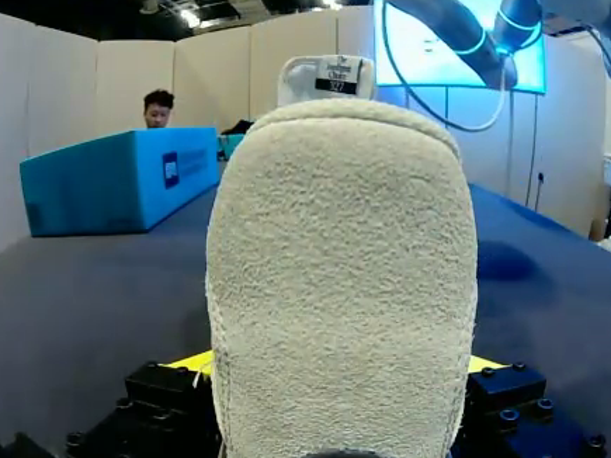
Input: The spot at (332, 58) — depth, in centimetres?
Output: roughly 17.8 centimetres
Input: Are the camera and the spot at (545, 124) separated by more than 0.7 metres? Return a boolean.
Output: true
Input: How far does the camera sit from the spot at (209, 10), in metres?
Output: roughly 4.024 metres
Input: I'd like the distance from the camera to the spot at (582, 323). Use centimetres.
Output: roughly 14.2 centimetres
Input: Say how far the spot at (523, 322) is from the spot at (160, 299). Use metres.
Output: roughly 0.277 metres
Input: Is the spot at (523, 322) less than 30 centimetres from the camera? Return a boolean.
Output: true
